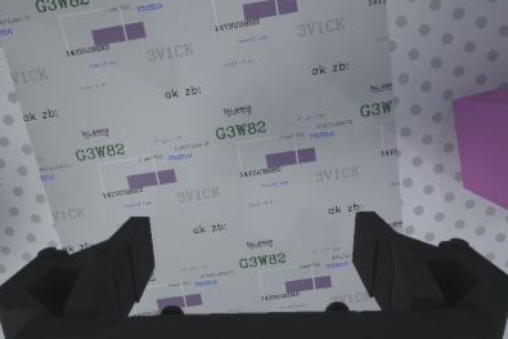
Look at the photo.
Query: Distance between end-effector fingertips and the spot at pixel (x=335, y=248) (inches)? Leave out the unit.
Result: 3.7
Query: Move the jaws to point at the sheet of paper near (x=211, y=89): how far each way (inches)? Leave out the unit. Positive means right and down.
Result: [-0.9, -1.9]
Query: how far in front of the tool tip is the sheet of paper near (x=211, y=89), along the approach
In inches, please. Leave out the unit.
Result: 2.7
